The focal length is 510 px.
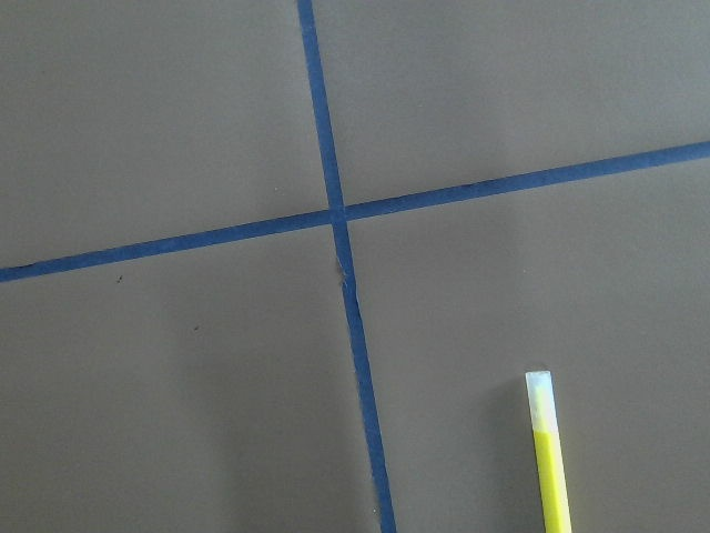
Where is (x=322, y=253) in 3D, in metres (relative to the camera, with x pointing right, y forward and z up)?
(-0.023, 0.348, 0.008)

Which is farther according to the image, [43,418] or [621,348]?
[43,418]

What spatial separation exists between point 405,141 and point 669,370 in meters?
0.225

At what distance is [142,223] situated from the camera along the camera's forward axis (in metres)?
0.359

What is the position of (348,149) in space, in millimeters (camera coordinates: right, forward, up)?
(-5, 348, 78)

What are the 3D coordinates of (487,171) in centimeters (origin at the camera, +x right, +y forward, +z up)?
(8.7, 33.9, 6.2)

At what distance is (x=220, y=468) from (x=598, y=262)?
0.943ft

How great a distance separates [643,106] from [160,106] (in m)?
0.325

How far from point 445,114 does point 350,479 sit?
0.826 ft

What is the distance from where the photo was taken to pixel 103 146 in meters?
0.363

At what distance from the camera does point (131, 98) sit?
36.2 centimetres

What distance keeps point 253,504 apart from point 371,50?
319 millimetres

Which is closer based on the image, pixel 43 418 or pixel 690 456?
pixel 690 456

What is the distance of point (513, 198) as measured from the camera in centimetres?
33.8

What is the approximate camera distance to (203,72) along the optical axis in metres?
0.357

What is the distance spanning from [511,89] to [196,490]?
34.5cm

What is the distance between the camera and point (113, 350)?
14.16 inches

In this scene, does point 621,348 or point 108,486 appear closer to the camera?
point 621,348

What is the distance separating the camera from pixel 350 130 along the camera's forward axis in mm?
348

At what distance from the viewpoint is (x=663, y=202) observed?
32.9 centimetres

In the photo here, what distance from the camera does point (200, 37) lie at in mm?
358
